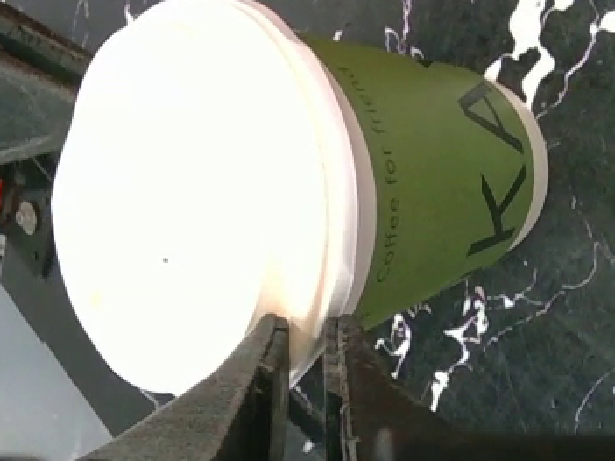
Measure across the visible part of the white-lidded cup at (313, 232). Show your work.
True size ~ 10.1 cm
Edges: (63, 151), (455, 278)
Size in the image = sqrt((455 - 63)**2 + (278 - 151)**2) = 412 px
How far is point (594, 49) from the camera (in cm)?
21.4
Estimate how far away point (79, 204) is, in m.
0.176
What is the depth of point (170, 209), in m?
0.160
